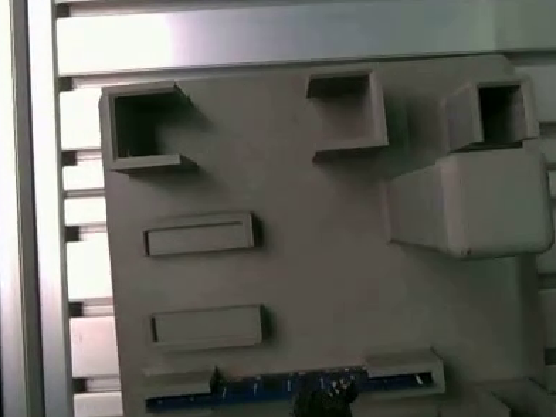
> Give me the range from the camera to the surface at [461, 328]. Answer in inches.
11.3 inches
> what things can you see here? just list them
grey board, raised grey holders, blue strip, metal slats
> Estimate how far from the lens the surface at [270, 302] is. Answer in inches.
11.4 inches
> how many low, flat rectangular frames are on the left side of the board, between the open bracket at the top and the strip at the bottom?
there are two of them.
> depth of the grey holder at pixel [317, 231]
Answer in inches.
11.3 inches
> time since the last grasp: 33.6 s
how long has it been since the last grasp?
33.6 seconds
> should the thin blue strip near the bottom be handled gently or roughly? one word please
gently
